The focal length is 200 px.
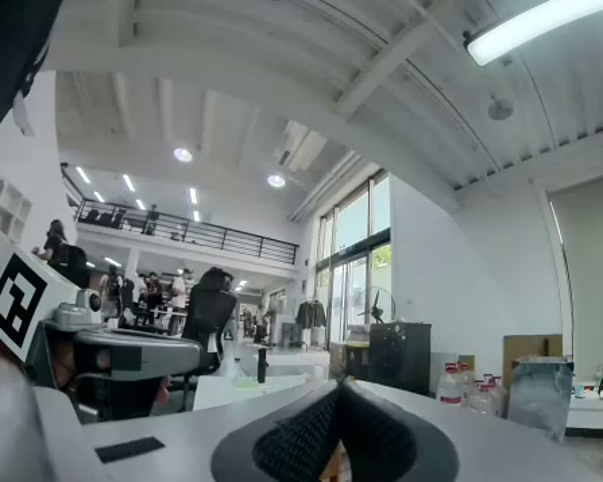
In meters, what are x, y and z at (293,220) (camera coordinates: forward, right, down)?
(8.970, -0.352, -0.869)

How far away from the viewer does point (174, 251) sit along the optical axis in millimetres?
6824

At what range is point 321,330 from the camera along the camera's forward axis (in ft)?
19.751

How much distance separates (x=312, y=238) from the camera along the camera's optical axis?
7.687m

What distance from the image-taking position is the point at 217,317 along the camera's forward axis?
5.672 feet

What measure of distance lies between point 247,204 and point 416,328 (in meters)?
7.754

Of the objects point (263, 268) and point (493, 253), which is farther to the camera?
point (263, 268)

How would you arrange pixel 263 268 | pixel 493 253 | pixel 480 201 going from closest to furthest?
1. pixel 493 253
2. pixel 480 201
3. pixel 263 268

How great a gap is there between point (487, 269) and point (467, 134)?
64.09 inches

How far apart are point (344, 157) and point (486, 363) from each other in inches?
223.40

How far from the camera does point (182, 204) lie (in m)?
7.641

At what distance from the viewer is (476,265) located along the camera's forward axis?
2.032 m

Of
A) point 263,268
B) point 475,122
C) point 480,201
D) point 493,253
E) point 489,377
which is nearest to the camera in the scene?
point 489,377

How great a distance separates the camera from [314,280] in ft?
23.508

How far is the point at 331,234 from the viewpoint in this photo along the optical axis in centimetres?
697.7

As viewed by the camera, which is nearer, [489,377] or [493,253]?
[489,377]

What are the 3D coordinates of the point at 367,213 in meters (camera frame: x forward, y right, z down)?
(5.198, 1.693, -0.741)

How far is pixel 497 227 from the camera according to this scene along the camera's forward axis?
6.237ft

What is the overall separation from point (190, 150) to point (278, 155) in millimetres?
3270

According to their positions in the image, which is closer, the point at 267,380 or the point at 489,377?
the point at 267,380

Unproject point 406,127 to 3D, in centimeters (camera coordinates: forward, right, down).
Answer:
(193.6, 105.3, -126.1)

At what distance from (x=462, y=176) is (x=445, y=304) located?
71.97 inches

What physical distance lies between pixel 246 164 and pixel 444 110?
690.6cm
